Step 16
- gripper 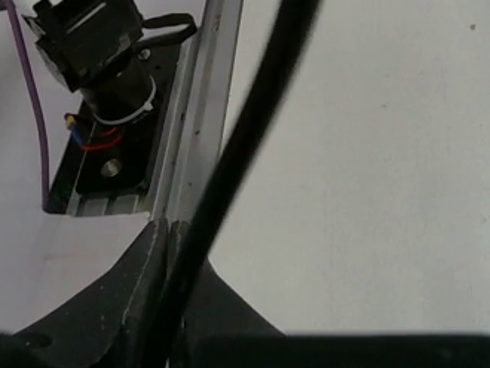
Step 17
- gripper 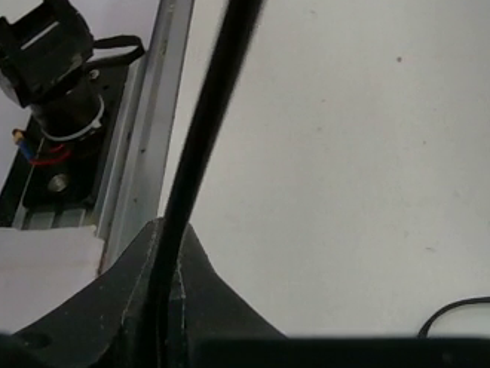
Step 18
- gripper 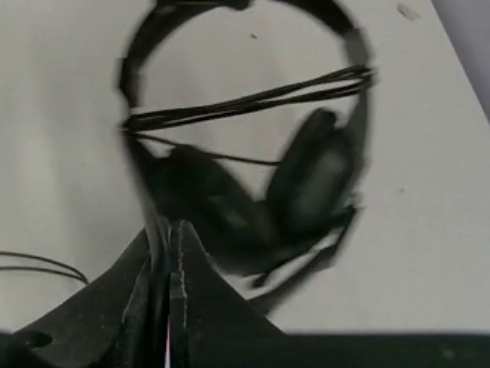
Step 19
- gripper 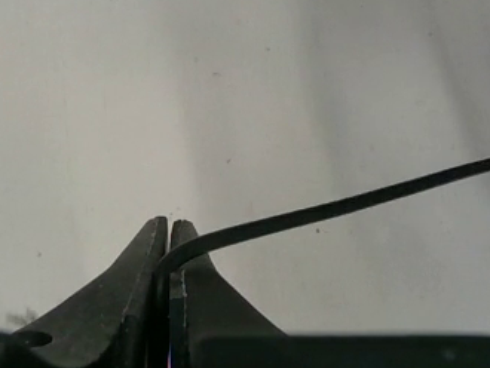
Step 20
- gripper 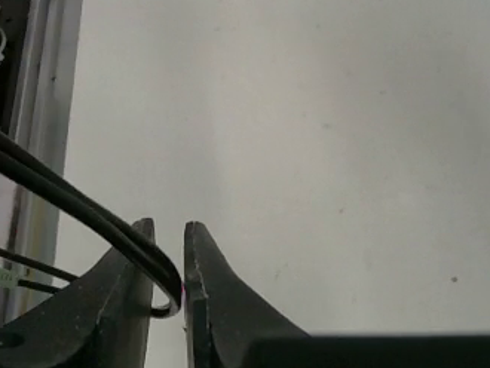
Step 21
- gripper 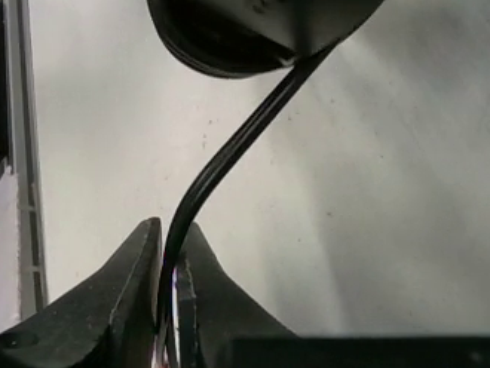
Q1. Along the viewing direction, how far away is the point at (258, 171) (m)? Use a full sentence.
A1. The camera sees the point at (258, 171) at a depth of 0.201 meters.

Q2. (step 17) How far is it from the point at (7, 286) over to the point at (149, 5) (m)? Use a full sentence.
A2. The estimated distance from the point at (149, 5) to the point at (7, 286) is 0.385 meters.

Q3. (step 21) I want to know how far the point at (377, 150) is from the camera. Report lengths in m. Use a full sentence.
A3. The camera is separated from the point at (377, 150) by 0.163 meters.

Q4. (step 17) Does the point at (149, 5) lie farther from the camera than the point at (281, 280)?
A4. yes

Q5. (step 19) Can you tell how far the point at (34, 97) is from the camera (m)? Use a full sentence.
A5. In camera coordinates, the point at (34, 97) has a depth of 0.394 meters.

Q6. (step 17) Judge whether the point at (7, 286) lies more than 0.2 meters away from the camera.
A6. yes

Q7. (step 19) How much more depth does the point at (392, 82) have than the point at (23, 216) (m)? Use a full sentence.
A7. Taking the point at (23, 216) as the reference, the point at (392, 82) is farther away by 0.075 meters.

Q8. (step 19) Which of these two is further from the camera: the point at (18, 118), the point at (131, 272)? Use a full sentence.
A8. From the camera's viewpoint, the farther of the point at (18, 118) and the point at (131, 272) is the point at (18, 118).

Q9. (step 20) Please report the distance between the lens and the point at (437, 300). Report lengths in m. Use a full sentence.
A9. Measured from the camera, the point at (437, 300) is 0.326 meters away.

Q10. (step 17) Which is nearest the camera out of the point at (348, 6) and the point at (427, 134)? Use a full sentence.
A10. Of the point at (348, 6) and the point at (427, 134), nearest the camera position is the point at (427, 134).

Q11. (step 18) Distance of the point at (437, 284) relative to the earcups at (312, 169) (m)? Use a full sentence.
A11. As the crow flies, the earcups at (312, 169) to the point at (437, 284) is 0.317 meters.

